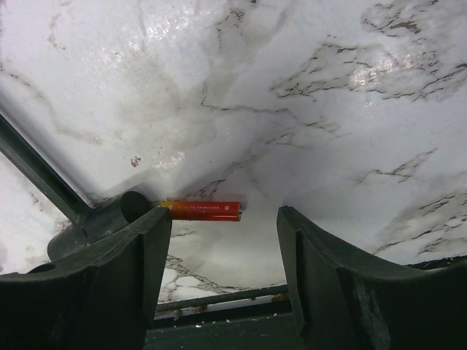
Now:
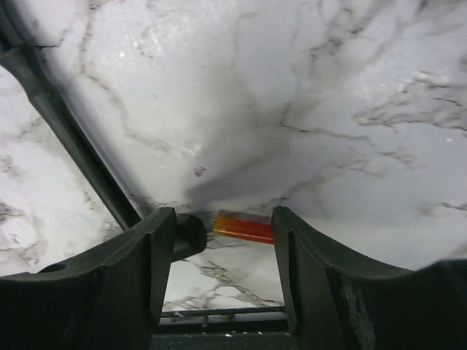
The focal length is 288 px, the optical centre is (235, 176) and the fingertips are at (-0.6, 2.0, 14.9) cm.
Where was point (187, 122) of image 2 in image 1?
[112, 111]
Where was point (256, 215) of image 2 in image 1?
[198, 200]
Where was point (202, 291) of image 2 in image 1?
[163, 283]
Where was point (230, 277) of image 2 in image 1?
[187, 266]
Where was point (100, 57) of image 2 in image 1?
[15, 53]
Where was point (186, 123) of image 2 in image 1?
[111, 113]
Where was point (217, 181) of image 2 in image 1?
[153, 170]
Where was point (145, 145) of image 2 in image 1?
[78, 139]
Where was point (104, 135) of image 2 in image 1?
[37, 133]
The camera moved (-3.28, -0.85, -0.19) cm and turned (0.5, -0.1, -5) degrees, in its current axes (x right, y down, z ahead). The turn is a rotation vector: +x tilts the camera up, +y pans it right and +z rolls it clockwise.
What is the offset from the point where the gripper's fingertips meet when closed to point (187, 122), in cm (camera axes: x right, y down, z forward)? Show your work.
In image 1: (112, 111)
Lens distortion: small
Corrected for the turn = (112, 111) rotated by (-0.5, 0.1, 5) degrees = (119, 103)
Parallax in x = 119 − 187 = -68 px
Pixels from centre = 119 − 235 = -116 px
Depth = (focal length × move right − pixels from centre × move ahead) / parallax = (288 × (-3.28) − (-116) × (-0.19)) / (-68) = (-944.64 − 22.04) / (-68) = -966.68 / (-68) = 14.2 cm
Right of the camera = (x − centre x) × depth / focal length = (187 − 235) × 14.2 / 288 = -2.4 cm
Down from the camera = (y − centre y) × depth / focal length = (122 − 176) × 14.2 / 288 = -2.7 cm
Offset = (right, down, depth) − fingertips = (-2.4, -2.7, 14.2) − (-0.6, 2.0, 14.9) = (-1.8, -4.7, -0.7) cm
Between the fingers? no
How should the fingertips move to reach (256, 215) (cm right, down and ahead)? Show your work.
In image 1: (198, 200)
Lens distortion: small
Corrected for the turn = (198, 200) rotated by (-0.5, 0.1, 5) degrees = (196, 199)
Parallax in x = 196 − 256 = -60 px
Pixels from centre = 196 − 235 = -39 px
Depth = (focal length × move right − pixels from centre × move ahead) / parallax = (288 × (-3.28) − (-39) × (-0.19)) / (-60) = (-944.64 − 7.41) / (-60) = -952.05 / (-60) = 15.9 cm
Right of the camera = (x − centre x) × depth / focal length = (256 − 235) × 15.9 / 288 = 1.2 cm
Down from the camera = (y − centre y) × depth / focal length = (215 − 176) × 15.9 / 288 = 2.2 cm
Offset = (right, down, depth) − fingertips = (1.2, 2.2, 15.9) − (-0.6, 2.0, 14.9) = (1.8, 0.2, 1.0) cm
Between the fingers? yes
